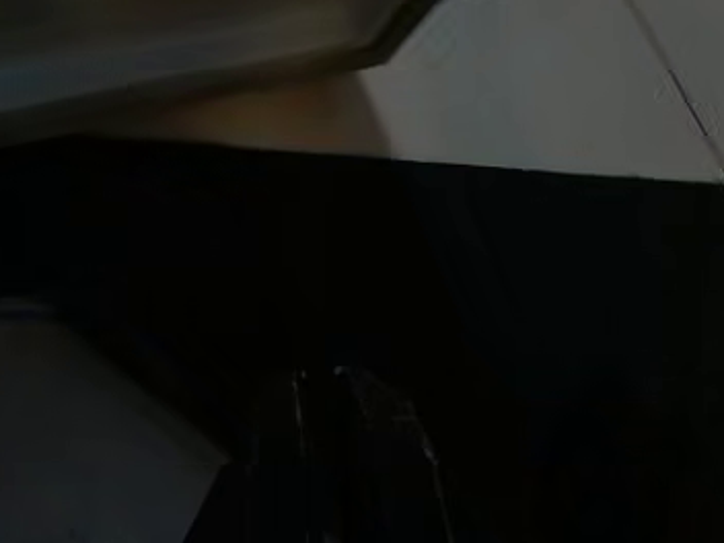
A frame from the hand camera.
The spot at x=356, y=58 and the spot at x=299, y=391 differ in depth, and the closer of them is the spot at x=299, y=391.
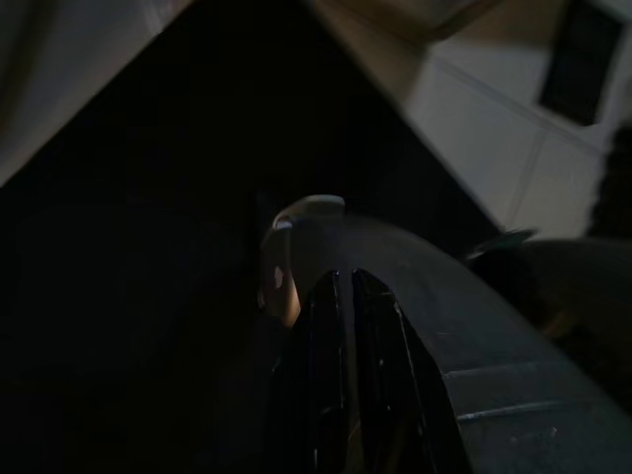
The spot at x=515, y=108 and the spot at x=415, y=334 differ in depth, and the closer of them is the spot at x=415, y=334.
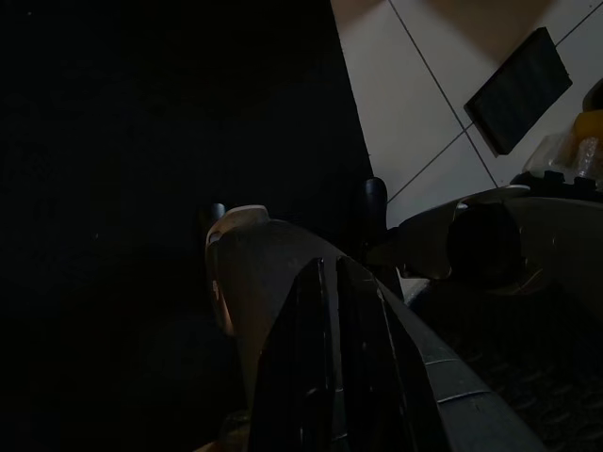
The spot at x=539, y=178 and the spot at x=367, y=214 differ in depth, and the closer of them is the spot at x=367, y=214.
